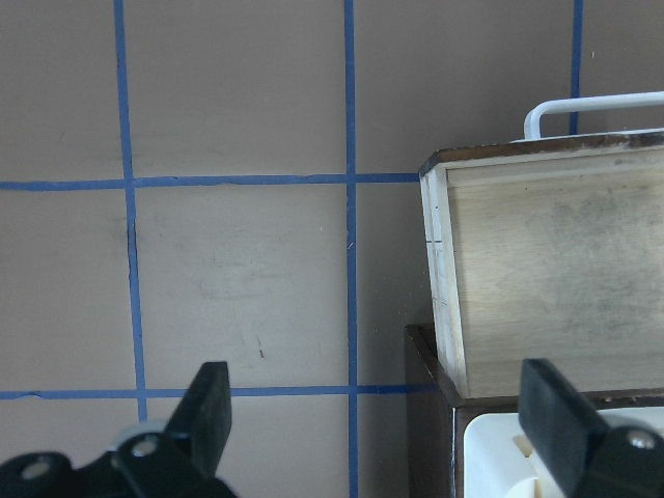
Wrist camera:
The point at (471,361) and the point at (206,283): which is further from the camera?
point at (206,283)

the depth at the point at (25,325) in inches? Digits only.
21.0

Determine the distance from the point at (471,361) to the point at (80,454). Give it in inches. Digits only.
17.8

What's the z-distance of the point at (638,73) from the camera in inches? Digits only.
20.2

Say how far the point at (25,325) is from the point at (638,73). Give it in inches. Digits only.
28.3

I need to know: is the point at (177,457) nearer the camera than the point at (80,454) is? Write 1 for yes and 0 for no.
1

